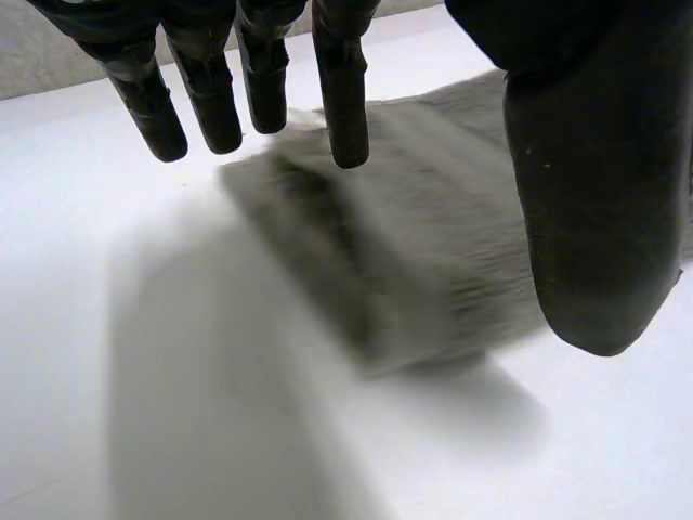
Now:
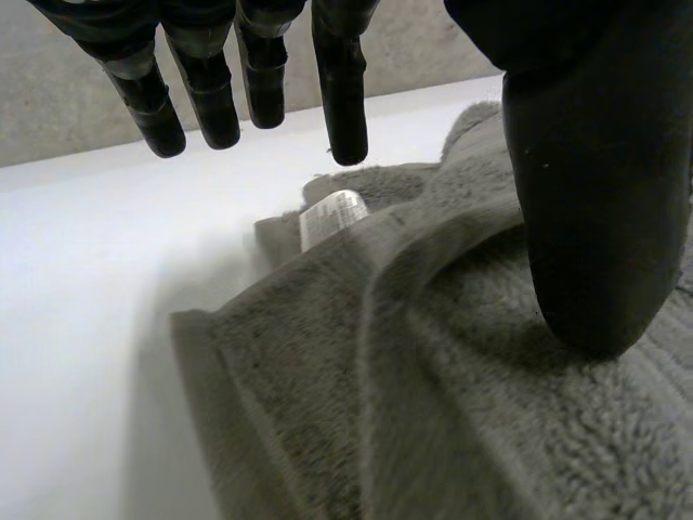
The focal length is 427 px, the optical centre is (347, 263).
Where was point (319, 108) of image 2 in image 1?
[303, 36]
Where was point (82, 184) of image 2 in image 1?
[83, 123]
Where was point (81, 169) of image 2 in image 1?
[69, 108]
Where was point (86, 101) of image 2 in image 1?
[51, 29]
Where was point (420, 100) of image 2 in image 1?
[403, 25]
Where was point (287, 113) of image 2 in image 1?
hidden
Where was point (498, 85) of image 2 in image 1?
hidden
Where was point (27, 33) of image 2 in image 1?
out of view
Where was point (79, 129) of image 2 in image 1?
[47, 63]
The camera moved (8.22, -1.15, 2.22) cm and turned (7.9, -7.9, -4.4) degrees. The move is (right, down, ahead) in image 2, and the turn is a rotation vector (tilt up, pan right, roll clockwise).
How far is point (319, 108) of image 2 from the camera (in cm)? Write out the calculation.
In image 1: (303, 36)
Lens distortion: small
With the camera's turn undone = (303, 36) rotated by (-7.9, 7.9, 4.4) degrees = (377, 107)
Parallax in x = 377 - 319 = 58 px
Pixels from centre = 377 - 347 = 30 px
Depth = (focal length * move right - pixels from centre * move ahead) / parallax = (427 * 8.22 - 30 * 2.22) / 58 = (3509.94 - 66.6) / 58 = 3443.34 / 58 = 59.4 cm
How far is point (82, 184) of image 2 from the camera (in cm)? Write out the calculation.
In image 1: (83, 123)
Lens distortion: small
With the camera's turn undone = (83, 123) rotated by (-7.9, 7.9, 4.4) degrees = (174, 177)
Parallax in x = 174 - 82 = 92 px
Pixels from centre = 174 - 347 = -173 px
Depth = (focal length * move right - pixels from centre * move ahead) / parallax = (427 * 8.22 - (-173) * 2.22) / 92 = (3509.94 - (-384.06)) / 92 = 3894 / 92 = 42.3 cm
